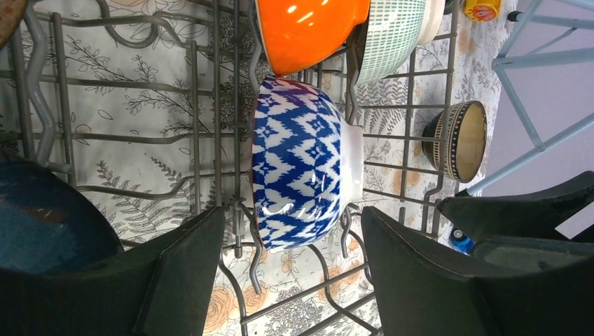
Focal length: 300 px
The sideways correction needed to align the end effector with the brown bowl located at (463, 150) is 22.8 cm right.
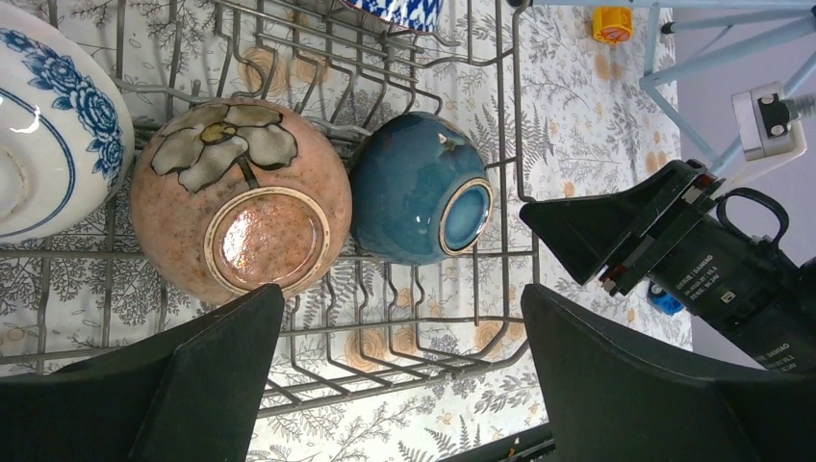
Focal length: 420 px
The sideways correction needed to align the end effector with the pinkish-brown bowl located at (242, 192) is 8.1 cm left.
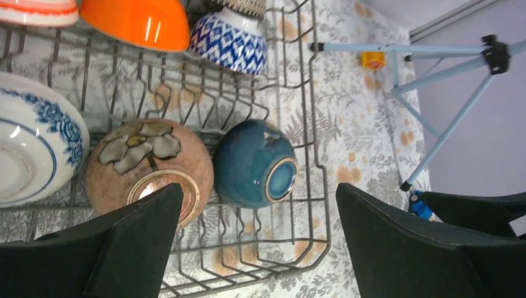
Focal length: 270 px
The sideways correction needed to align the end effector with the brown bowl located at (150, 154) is 10.0 cm left.
